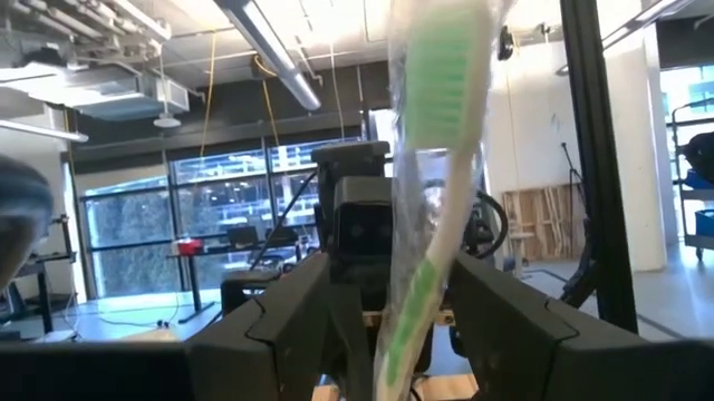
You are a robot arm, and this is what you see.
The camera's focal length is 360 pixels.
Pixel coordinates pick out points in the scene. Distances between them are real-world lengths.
Prompt: Compute the norm of the vector from the spot at (60, 85) to the spot at (345, 353). No need to be exact. Write numbers in words.
Response: four hundred eighty-eight centimetres

Prompt: Compute the norm of the vector from the spot at (224, 166) to the spot at (260, 320). No need to be exact. Write numbers in words.
Response: four hundred ninety-four centimetres

Prompt: Depth check: which is nearer the camera, the spot at (345, 353) or the spot at (60, 85)?
Response: the spot at (345, 353)

Prompt: Who is nearer to the camera, the spot at (267, 116) or the spot at (311, 17)?
Response: the spot at (311, 17)

Prompt: Which is the far one, the spot at (260, 320) or the spot at (242, 211)?
Response: the spot at (242, 211)

Prompt: What's the range from the camera to the spot at (224, 166)? No need to be exact. Write numbers in words.
Response: four hundred sixty-seven centimetres

